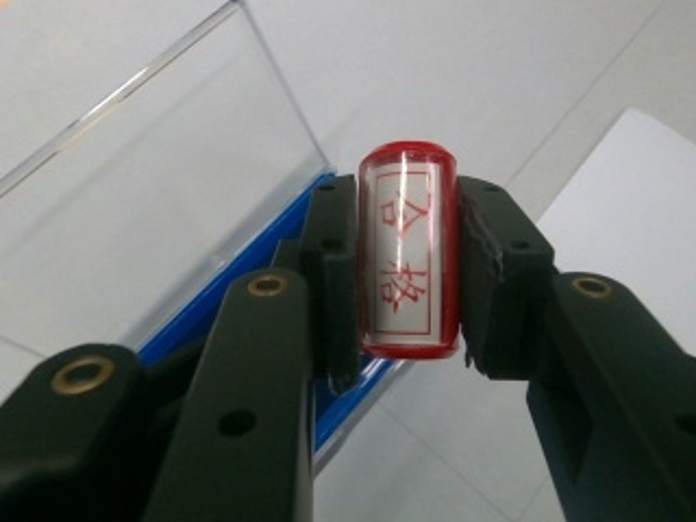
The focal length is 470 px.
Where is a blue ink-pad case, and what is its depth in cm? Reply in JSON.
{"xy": [205, 305], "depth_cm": 20.3}
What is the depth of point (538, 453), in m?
0.197
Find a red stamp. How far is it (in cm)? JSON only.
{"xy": [407, 262], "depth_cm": 10.1}
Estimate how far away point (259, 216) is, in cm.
23.2
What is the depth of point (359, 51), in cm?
26.4
